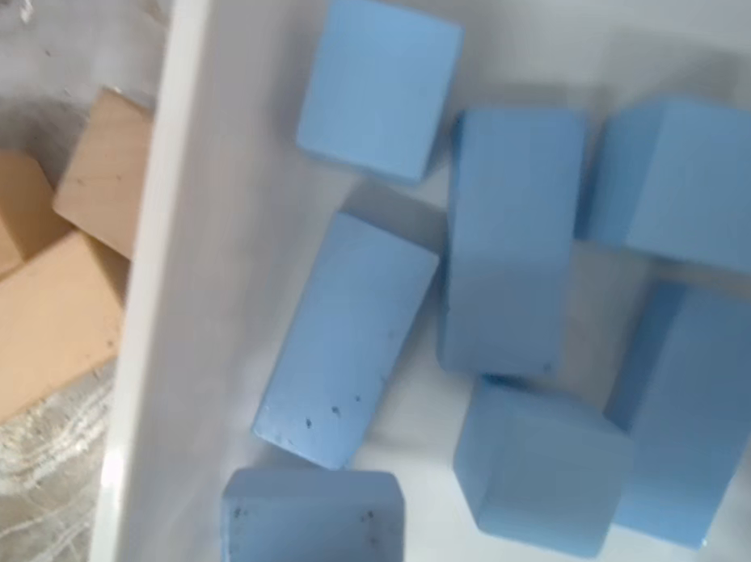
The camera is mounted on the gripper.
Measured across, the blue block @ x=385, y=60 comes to 3 cm.
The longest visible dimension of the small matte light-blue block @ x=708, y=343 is 6 cm.
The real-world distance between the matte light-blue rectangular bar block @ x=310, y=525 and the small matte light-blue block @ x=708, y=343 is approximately 11 cm.
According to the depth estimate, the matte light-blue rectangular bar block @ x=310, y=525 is 8 cm from the camera.
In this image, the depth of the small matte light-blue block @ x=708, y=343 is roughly 13 cm.
